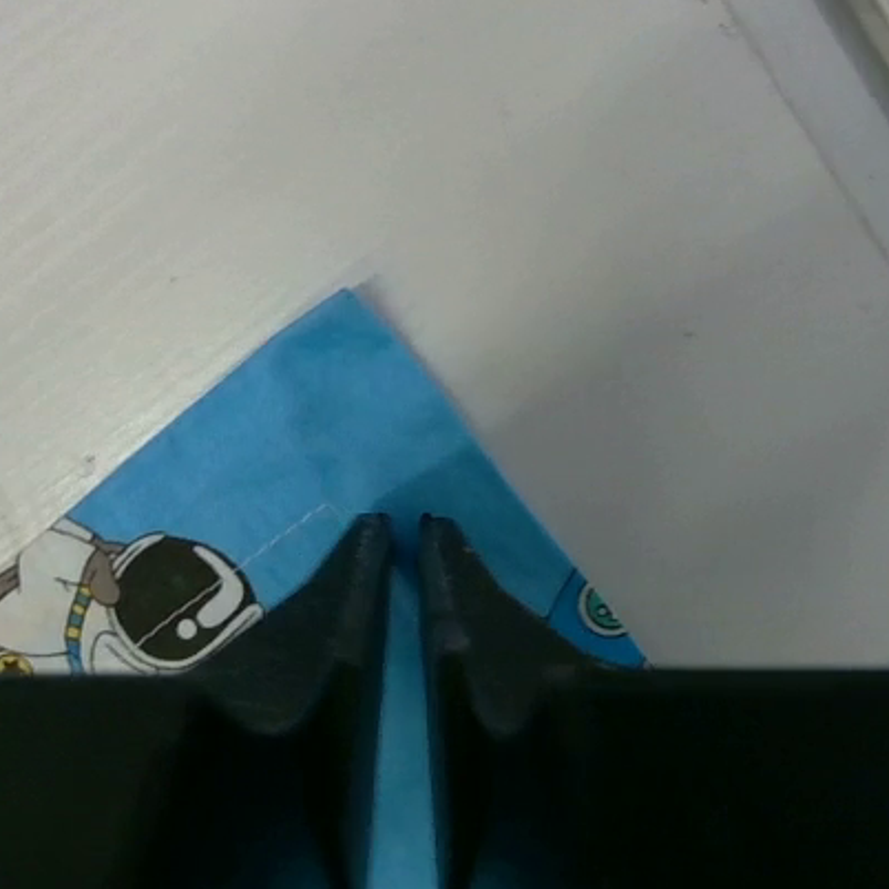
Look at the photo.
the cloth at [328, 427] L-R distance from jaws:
13 millimeters left
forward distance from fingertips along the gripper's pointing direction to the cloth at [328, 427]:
15 millimeters
